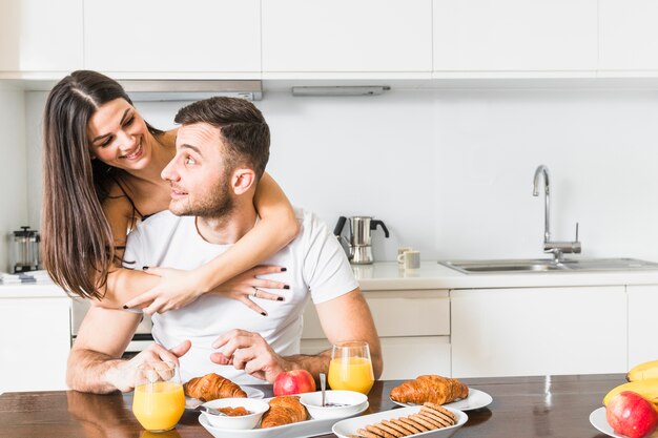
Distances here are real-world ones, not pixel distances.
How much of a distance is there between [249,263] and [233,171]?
0.22 m

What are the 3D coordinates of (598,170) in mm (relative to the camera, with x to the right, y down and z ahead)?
(1171, -210, 3549)

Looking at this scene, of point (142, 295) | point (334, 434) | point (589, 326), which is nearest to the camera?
point (334, 434)

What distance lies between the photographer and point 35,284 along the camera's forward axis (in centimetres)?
283

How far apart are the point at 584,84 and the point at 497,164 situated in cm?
48

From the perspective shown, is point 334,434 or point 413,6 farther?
point 413,6

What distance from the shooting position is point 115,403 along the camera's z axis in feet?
5.08

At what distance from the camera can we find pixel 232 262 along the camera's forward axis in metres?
1.94

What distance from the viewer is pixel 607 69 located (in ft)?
10.5

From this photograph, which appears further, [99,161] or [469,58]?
[469,58]

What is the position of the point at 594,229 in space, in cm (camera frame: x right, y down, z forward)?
(115, 5, 355)

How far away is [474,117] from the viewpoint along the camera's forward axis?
3.51 metres

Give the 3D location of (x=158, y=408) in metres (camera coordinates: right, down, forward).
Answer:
(-0.28, 0.31, 1.34)

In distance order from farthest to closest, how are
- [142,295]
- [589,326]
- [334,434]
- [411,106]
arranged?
[411,106]
[589,326]
[142,295]
[334,434]

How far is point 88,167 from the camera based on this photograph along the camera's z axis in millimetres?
2012

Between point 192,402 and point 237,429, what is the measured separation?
0.66ft

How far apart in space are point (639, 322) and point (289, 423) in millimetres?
1997

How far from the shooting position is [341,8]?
10.1 ft

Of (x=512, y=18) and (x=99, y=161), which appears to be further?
(x=512, y=18)

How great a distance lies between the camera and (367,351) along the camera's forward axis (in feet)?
5.02

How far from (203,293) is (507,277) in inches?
51.4

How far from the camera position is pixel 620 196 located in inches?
140

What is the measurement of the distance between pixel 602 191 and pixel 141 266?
2228 mm
